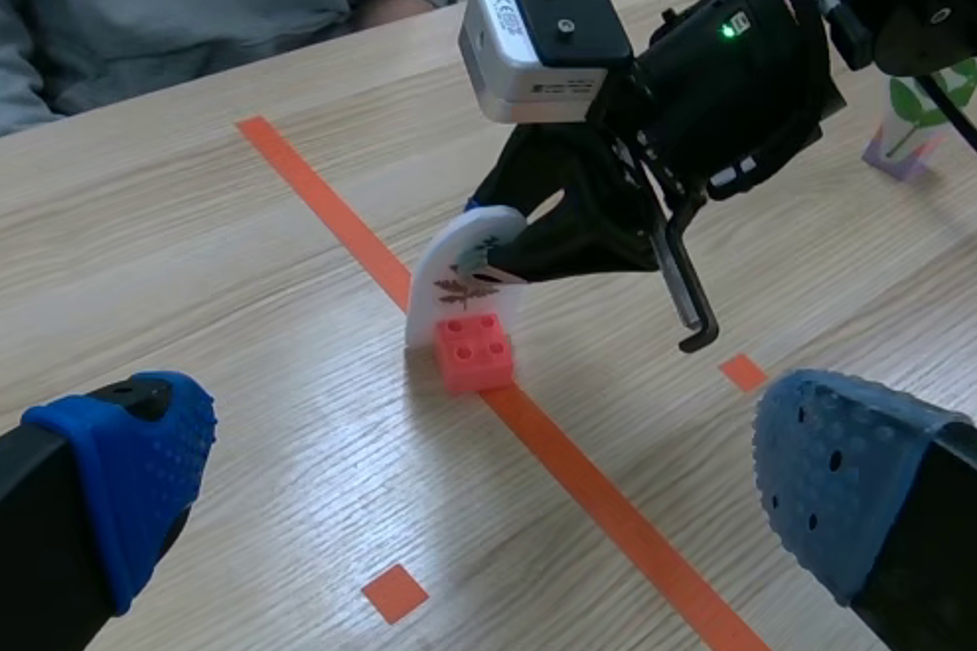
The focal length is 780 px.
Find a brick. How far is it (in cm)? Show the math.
Position in the image: (474, 354)
Opposite edges: (465, 312), (481, 391)
Apparent size = sqrt((481 - 465)^2 + (391 - 312)^2) = 81 px
Real size: about 4.0 cm
Depth = focal length * real size / apparent size = 780 * 4.0 / 81 = 38.5 cm
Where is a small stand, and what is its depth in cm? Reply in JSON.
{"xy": [914, 111], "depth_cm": 48.2}
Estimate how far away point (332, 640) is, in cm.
31.1
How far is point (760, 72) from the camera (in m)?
0.252
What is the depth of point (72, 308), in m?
0.410
